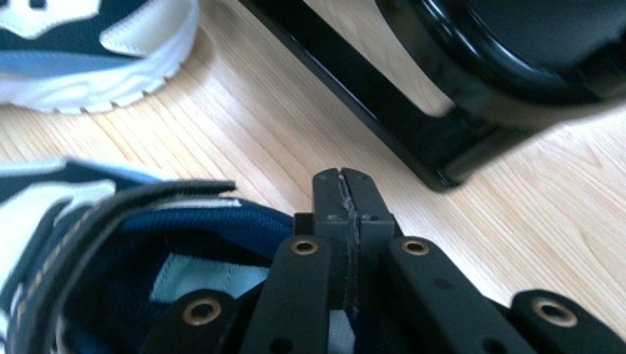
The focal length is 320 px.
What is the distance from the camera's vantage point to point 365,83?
0.203 m

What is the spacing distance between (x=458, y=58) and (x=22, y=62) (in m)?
0.195

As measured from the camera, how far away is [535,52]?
0.101m

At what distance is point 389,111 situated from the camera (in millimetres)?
198

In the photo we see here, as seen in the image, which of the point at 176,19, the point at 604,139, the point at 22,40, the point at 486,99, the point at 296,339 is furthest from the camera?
the point at 604,139

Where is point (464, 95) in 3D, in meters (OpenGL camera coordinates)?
(0.053, 0.029, -0.112)

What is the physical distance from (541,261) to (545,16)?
0.146 meters

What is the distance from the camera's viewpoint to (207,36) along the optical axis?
0.715 feet

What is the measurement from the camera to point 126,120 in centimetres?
19.5

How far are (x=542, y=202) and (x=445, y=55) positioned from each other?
0.150 metres

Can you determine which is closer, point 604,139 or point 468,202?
point 468,202

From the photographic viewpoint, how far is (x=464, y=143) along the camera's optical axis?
0.166m

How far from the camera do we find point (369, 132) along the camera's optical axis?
0.206 meters

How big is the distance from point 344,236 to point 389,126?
5.05 inches

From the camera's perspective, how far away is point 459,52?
4.04 inches

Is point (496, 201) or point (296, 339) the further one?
point (496, 201)

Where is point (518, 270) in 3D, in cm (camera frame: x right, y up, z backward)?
(12.1, -5.5, -18.7)

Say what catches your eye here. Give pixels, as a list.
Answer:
- blue padded collar (222, 221)
